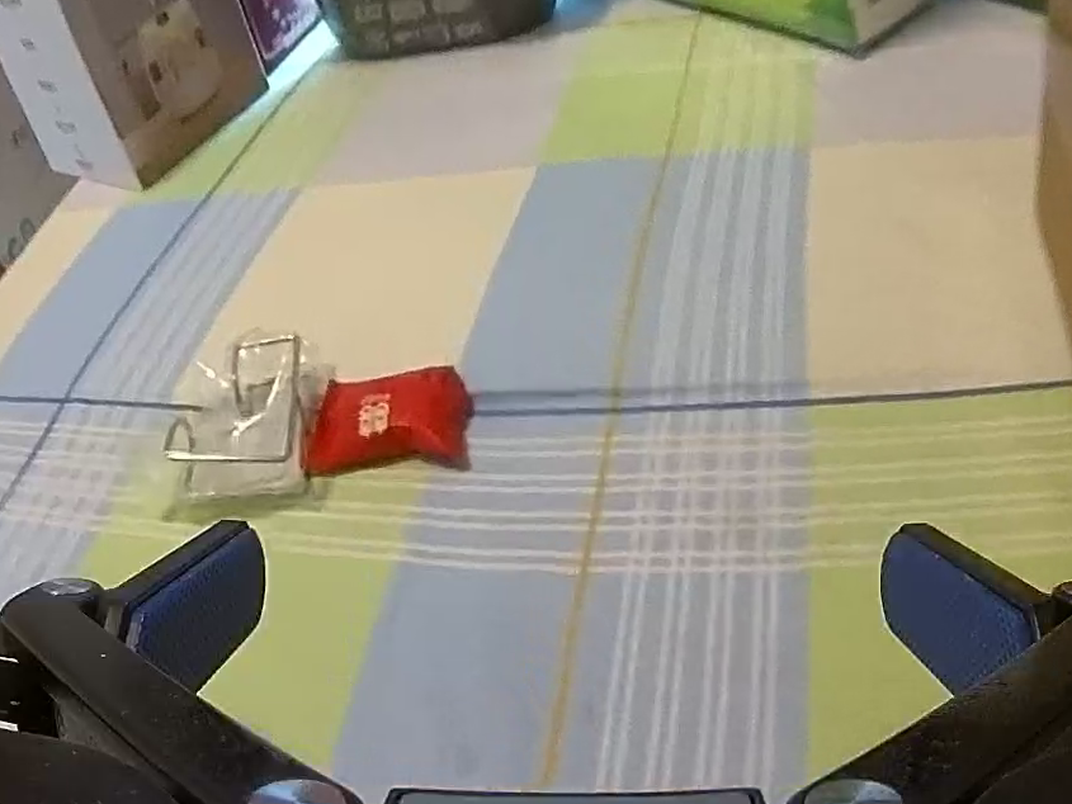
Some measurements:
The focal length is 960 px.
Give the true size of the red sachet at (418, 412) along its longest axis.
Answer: roughly 6.6 centimeters
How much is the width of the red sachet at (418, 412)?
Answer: roughly 3.4 centimeters
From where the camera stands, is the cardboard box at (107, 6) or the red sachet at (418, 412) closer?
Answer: the red sachet
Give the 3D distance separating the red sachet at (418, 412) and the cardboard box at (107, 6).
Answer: roughly 36.7 centimeters
